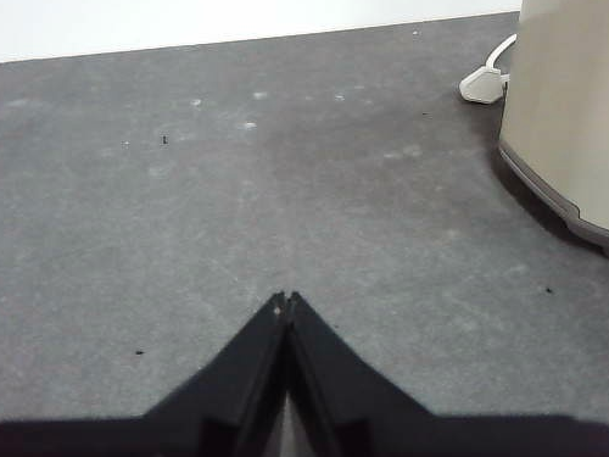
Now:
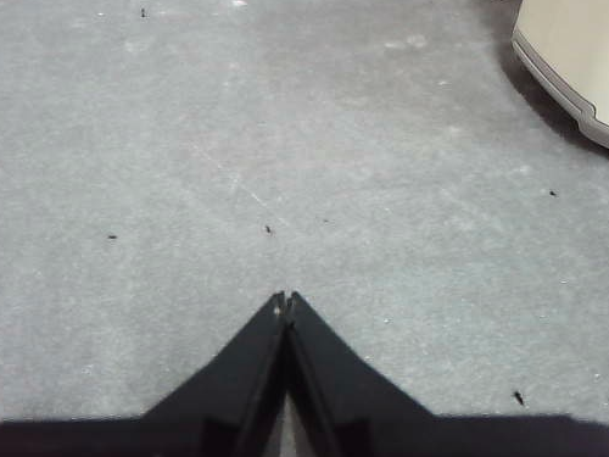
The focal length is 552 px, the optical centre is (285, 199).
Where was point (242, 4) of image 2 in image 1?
[253, 126]
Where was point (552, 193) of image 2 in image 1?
[548, 290]
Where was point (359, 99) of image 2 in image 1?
[363, 208]
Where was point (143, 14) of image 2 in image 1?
[164, 140]
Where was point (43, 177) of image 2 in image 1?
[76, 298]
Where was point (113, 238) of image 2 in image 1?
[140, 353]
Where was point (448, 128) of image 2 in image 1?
[447, 231]
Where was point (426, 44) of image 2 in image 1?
[422, 153]
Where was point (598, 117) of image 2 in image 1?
[582, 216]
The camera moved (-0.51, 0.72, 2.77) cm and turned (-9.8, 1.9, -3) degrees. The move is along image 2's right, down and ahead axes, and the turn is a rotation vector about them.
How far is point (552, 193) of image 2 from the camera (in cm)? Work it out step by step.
Match in image 1: (548, 290)
Lens distortion: small
Corrected for the turn = (548, 290) rotated by (9.8, -1.9, 3) degrees = (520, 207)
Parallax in x = 520 - 552 = -32 px
Pixels from centre = 520 - 285 = 235 px
Depth = (focal length × move right - pixels from centre × move ahead) / parallax = (552 × (-0.51) - 235 × 2.77) / (-32) = (-281.52 - 650.95) / (-32) = -932.47 / (-32) = 29.1 cm
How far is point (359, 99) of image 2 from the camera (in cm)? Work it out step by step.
Match in image 1: (363, 208)
Lens distortion: small
Corrected for the turn = (363, 208) rotated by (9.8, -1.9, 3) degrees = (347, 117)
Parallax in y = 117 - 99 = 18 px
Pixels from centre = 117 - 199 = -82 px
Depth = (focal length × move down - pixels from centre × move ahead) / parallax = (552 × 0.72 - (-82) × 2.77) / 18 = (397.44 - (-227.14)) / 18 = 624.58 / 18 = 34.7 cm
